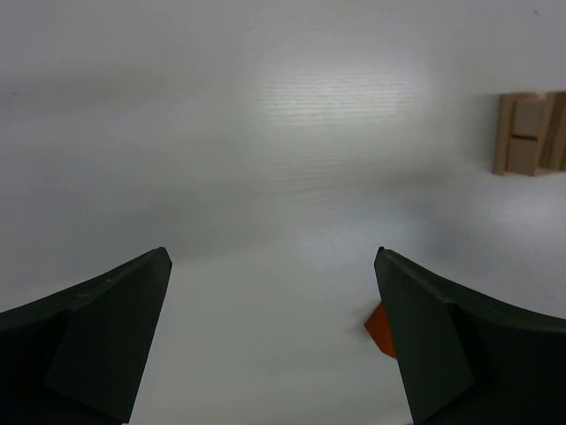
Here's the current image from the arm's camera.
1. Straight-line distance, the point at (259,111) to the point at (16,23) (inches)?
6.8 inches
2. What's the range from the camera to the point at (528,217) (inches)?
14.1 inches
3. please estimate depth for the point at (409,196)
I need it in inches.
12.8 inches
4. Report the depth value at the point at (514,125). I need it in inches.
12.1 inches
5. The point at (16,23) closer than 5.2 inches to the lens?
No
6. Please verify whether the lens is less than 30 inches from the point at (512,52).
Yes
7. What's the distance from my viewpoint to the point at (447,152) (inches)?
12.6 inches
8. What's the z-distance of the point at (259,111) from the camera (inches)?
10.9 inches
